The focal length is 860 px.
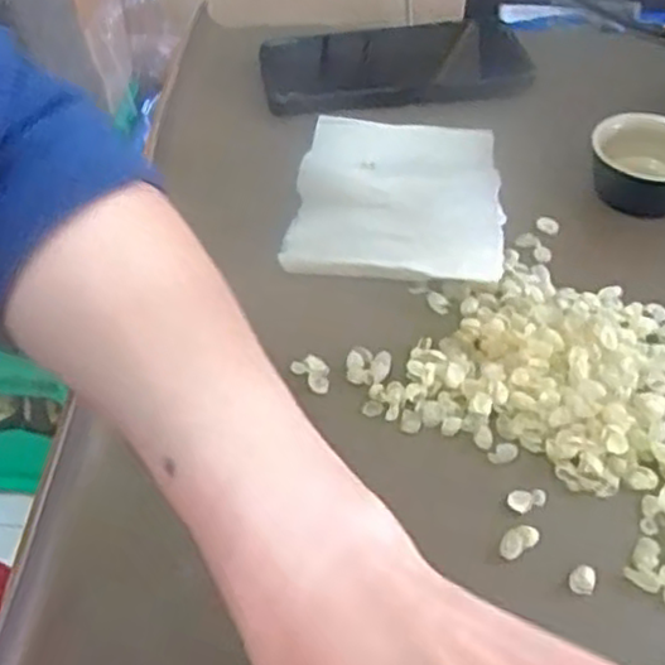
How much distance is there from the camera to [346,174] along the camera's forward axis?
1.408 feet

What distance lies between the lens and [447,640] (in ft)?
0.68

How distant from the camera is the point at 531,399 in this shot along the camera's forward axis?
1.146 ft

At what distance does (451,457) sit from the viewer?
342mm

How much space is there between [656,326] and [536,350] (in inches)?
2.62

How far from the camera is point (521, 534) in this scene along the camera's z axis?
31.5 centimetres

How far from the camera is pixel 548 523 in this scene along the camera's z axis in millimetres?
322

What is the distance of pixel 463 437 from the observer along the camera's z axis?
347 mm

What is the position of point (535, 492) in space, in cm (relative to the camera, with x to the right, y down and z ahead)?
(7.4, 5.7, 32.9)

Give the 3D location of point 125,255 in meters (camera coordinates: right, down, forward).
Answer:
(-0.065, -0.025, 0.270)

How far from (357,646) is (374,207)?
0.25m

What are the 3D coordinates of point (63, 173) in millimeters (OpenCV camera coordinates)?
(-88, -53, 276)

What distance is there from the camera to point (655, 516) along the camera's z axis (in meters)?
0.33

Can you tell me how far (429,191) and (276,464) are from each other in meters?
0.22

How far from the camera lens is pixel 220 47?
0.56m

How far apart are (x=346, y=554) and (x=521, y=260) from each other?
9.25 inches
